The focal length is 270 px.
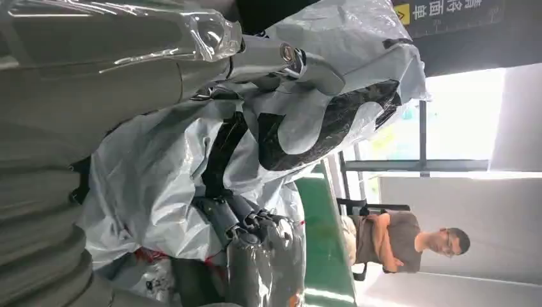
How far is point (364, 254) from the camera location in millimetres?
1806

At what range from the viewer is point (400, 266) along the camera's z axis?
175.4cm

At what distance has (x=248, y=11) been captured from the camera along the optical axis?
39.5 cm
